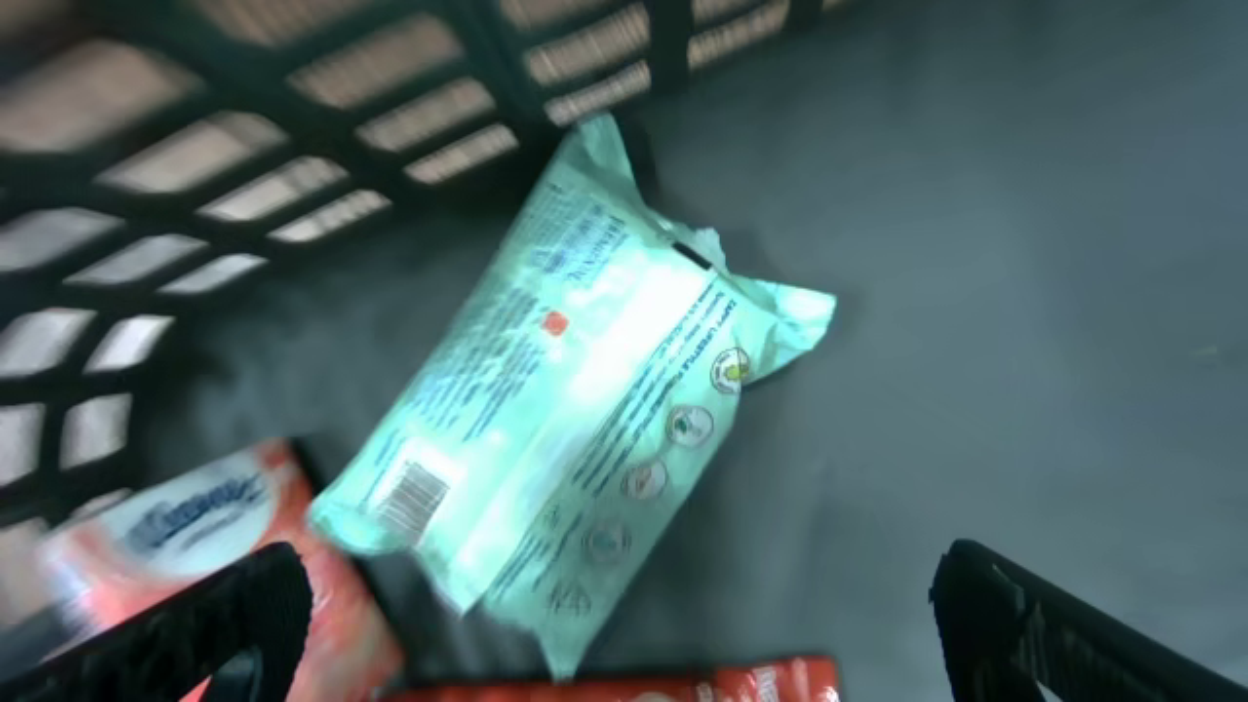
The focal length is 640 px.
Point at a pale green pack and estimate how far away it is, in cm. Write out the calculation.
Location: (584, 390)
Edge pixels: (434, 588), (699, 230)
Apparent span = √((699 - 434)² + (588 - 230)²) = 445 px
Physical span ≈ 11.8 cm
Depth = focal length × physical span / apparent span = 640 × 11.8 / 445 = 17.0 cm
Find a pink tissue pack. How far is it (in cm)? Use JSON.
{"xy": [166, 537], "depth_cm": 14.5}
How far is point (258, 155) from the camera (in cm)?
11.9
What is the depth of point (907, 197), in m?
0.178
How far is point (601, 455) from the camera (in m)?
0.158
